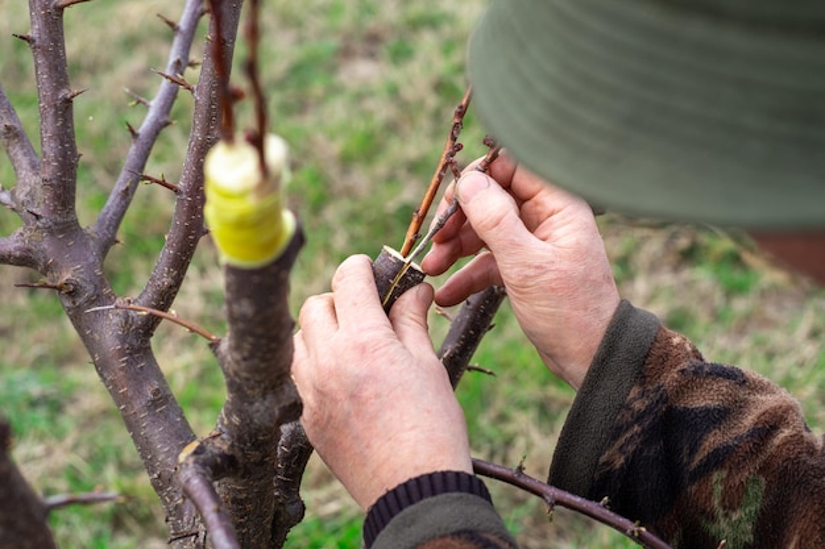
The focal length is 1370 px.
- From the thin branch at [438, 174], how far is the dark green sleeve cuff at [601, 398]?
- 15.4 cm
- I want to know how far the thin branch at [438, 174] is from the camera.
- 74.9 cm
